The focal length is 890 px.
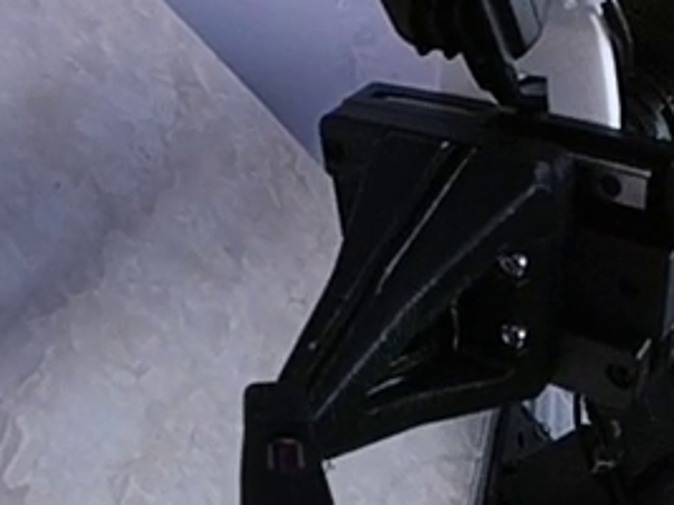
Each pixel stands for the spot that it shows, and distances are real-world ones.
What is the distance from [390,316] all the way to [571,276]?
0.058 metres

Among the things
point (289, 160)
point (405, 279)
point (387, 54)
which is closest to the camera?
point (405, 279)

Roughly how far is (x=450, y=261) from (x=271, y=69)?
1.733 ft

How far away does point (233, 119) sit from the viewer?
22.45 inches

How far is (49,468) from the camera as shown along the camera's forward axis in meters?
0.296

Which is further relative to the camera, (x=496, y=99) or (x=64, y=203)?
(x=64, y=203)

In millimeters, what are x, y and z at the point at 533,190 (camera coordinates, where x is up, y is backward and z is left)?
(14, -197, -44)

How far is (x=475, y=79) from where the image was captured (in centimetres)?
21.7

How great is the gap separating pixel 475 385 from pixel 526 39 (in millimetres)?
82

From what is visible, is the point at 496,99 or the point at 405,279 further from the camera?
the point at 496,99

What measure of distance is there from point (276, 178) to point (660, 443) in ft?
0.926

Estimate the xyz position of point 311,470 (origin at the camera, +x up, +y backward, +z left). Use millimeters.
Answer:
(-28, -114, 3)

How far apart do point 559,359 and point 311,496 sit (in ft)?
0.440

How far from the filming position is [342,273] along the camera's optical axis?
0.652ft

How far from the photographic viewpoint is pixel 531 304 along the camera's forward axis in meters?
0.211

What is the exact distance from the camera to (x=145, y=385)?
36.0 centimetres

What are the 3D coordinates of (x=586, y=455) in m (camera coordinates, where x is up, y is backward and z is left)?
(-0.115, -0.495, -0.146)

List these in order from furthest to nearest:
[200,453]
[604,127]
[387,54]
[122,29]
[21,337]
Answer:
[387,54]
[122,29]
[200,453]
[21,337]
[604,127]

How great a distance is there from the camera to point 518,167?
202 millimetres

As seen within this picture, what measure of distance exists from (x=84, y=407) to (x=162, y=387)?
47mm

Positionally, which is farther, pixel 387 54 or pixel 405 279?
pixel 387 54

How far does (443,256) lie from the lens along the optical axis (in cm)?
19.2

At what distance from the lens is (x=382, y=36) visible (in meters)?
0.662
